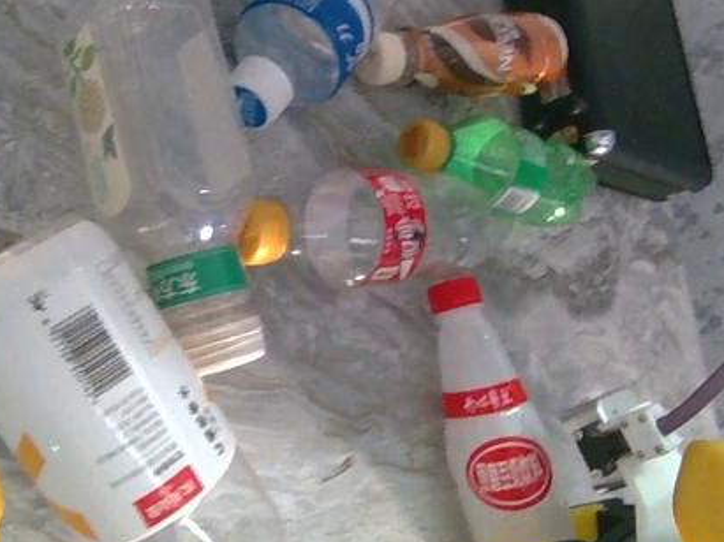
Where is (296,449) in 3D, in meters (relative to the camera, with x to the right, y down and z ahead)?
(-0.033, 0.088, 0.346)

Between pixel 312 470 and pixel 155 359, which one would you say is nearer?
pixel 155 359

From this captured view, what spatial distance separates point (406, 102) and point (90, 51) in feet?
0.784

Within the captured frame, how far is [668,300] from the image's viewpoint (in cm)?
66.4

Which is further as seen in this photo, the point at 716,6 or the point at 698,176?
the point at 716,6

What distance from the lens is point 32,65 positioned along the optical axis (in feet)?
0.950

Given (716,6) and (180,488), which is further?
(716,6)

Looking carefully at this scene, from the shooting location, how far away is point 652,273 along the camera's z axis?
2.144ft

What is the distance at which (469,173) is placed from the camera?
417mm

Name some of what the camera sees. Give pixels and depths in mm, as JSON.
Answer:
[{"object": "white-labelled bottle", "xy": [85, 400], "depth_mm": 215}]

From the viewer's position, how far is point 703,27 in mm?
797

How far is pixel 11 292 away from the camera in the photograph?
0.208 metres

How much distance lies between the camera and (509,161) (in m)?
0.424

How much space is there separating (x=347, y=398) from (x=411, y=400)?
0.049 m

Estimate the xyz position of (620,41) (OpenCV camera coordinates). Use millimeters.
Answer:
(209, -186, 558)

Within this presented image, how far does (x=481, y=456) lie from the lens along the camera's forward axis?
0.387 meters

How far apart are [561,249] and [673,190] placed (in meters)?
0.149

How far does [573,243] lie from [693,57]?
1.280 feet
